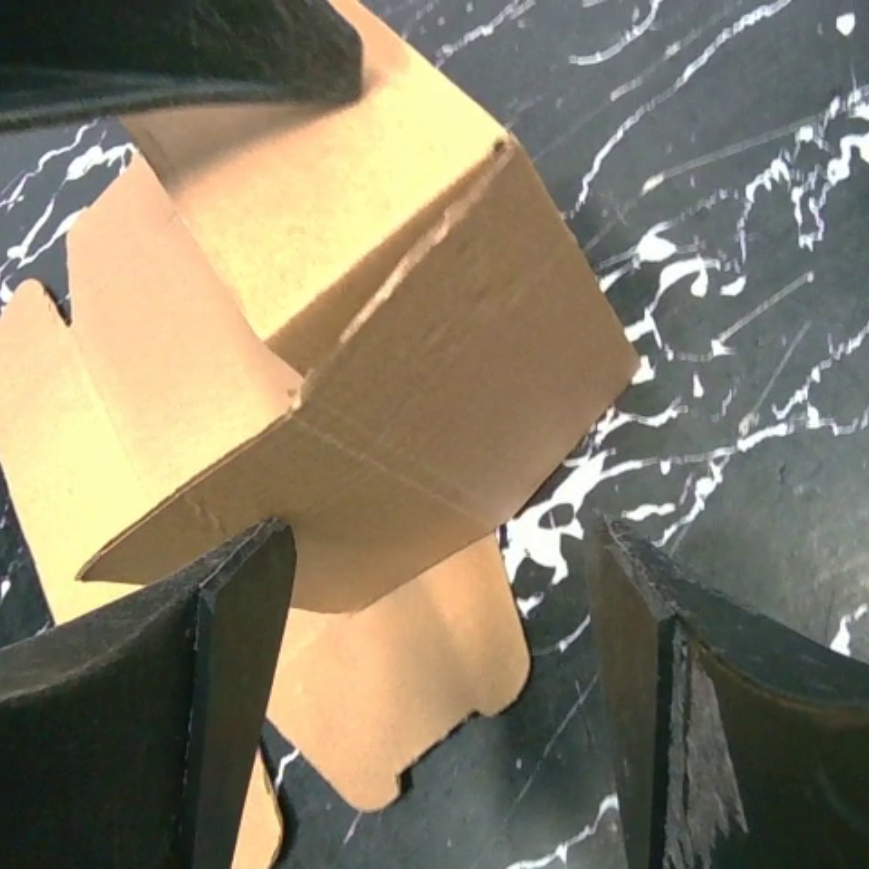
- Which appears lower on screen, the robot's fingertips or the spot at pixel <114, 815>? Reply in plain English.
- The spot at pixel <114, 815> is lower in the photo.
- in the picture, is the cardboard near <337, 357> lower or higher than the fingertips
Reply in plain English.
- The cardboard near <337, 357> is higher in the picture.
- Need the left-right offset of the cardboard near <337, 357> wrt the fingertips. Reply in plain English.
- With respect to the gripper tips, the lateral displacement of the cardboard near <337, 357> is 0.014 metres left.
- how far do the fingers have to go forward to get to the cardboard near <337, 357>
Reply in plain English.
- For the fingertips to be even with the cardboard near <337, 357>, the arm must advance 0.008 metres.
